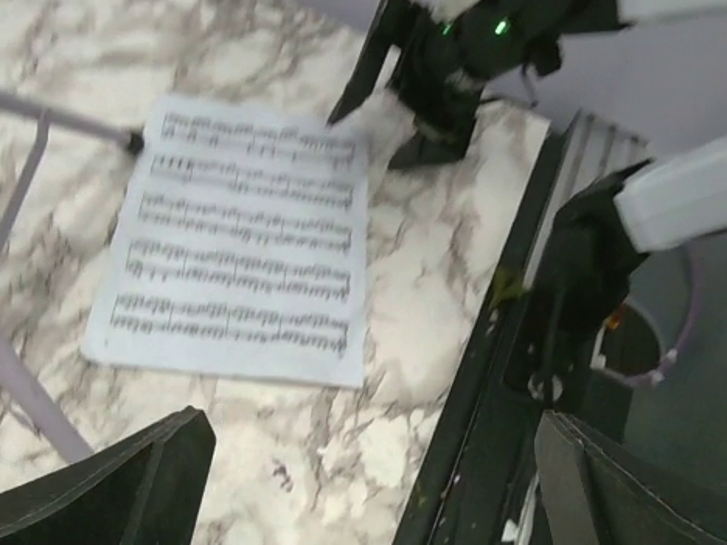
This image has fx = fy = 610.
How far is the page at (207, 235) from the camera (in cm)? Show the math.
Actual size: about 20.8 cm
Edge pixels: (117, 227), (365, 251)
Size in the image = sqrt((365 - 117)^2 + (251 - 227)^2) = 249 px
Depth = focal length * actual size / size in the image = 610 * 20.8 / 249 = 51.0 cm
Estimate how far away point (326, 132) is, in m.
0.614
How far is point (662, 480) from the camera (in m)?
0.099
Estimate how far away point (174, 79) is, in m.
0.598
